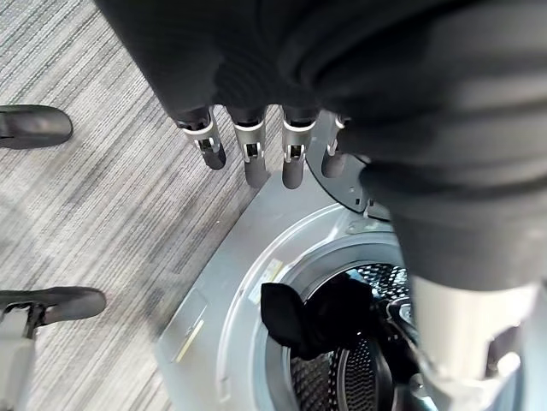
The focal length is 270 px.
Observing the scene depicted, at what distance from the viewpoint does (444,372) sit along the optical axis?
0.09 meters

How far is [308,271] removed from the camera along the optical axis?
0.47 metres

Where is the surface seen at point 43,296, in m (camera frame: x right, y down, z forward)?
(-0.413, 0.131, 0.467)

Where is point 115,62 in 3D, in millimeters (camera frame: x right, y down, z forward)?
(-286, -278, 468)

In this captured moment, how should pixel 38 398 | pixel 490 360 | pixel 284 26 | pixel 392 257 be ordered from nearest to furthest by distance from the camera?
pixel 284 26 < pixel 490 360 < pixel 392 257 < pixel 38 398

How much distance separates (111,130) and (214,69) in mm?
525

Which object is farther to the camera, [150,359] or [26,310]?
[150,359]

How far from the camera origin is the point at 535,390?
241 millimetres

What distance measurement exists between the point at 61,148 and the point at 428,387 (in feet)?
1.91

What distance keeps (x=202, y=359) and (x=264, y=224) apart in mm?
277

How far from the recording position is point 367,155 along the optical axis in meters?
0.07

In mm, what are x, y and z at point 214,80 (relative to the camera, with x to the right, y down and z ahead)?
(-17, -37, 70)

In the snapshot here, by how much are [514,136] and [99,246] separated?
612mm

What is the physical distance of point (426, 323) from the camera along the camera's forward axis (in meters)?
0.08

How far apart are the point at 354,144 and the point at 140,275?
606 mm

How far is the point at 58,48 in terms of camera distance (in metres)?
0.42

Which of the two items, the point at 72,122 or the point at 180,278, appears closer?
the point at 72,122

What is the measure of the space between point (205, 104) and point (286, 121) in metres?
0.06

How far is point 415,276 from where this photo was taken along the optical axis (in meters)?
0.08

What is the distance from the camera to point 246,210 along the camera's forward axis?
0.64 m

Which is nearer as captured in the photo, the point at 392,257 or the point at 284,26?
the point at 284,26

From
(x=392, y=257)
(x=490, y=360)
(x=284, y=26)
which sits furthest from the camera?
(x=392, y=257)

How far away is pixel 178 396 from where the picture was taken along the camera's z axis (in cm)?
48.2
